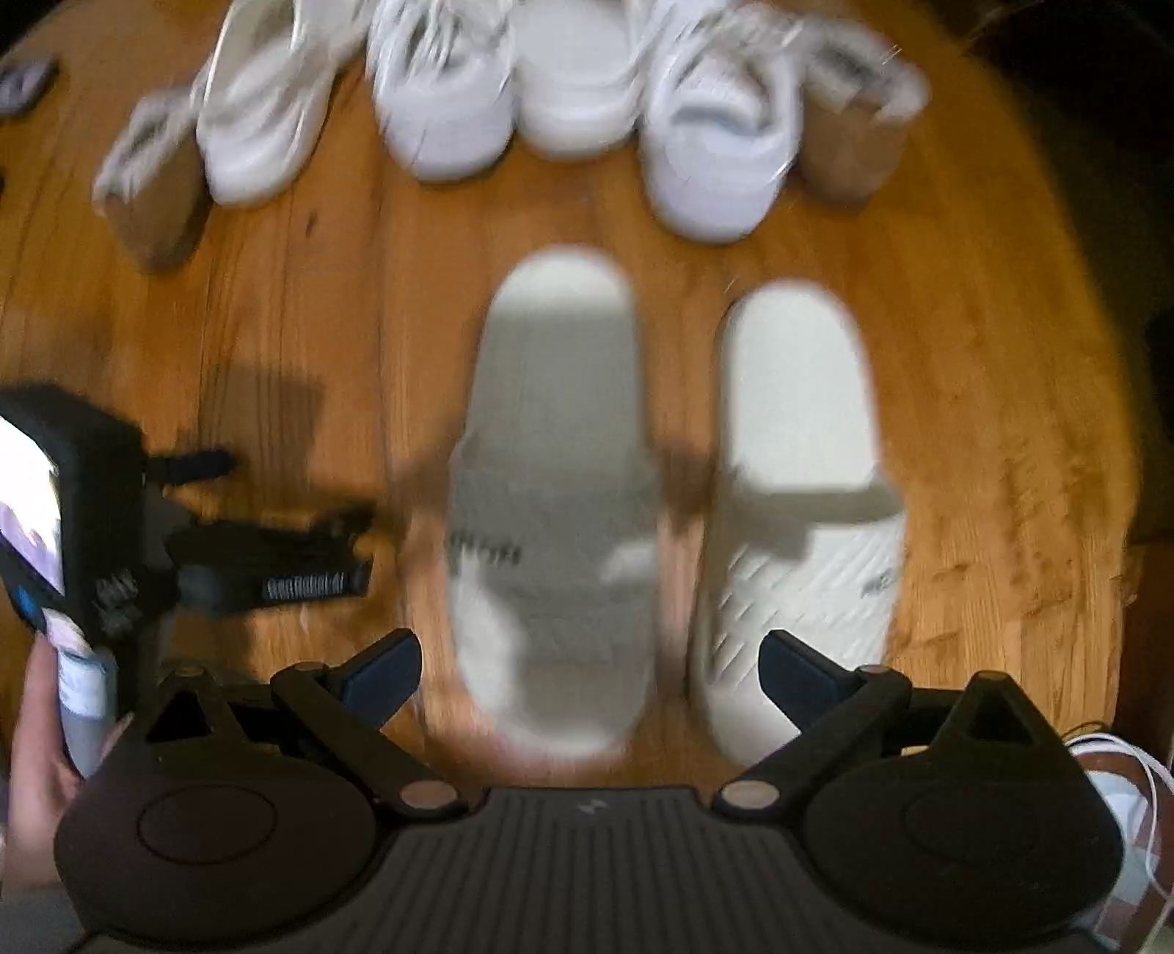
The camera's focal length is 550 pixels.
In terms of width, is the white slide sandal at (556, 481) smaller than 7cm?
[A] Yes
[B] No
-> B
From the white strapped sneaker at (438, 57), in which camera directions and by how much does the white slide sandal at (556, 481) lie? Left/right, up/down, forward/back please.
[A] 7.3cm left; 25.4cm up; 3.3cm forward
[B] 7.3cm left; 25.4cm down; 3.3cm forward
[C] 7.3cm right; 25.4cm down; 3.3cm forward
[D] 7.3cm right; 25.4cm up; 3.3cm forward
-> C
